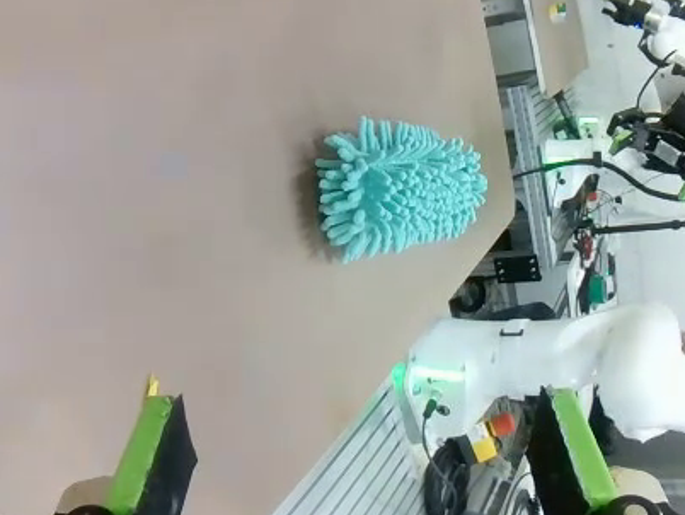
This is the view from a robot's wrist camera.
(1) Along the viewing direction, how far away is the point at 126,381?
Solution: 31.8 cm
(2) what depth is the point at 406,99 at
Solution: 63.3 cm
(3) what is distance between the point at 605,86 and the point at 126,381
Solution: 264.1 cm
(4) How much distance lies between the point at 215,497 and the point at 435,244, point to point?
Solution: 40.0 cm
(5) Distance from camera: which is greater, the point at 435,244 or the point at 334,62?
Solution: The point at 435,244
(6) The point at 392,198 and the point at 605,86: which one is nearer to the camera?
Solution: The point at 392,198
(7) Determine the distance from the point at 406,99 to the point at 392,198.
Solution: 18.5 cm
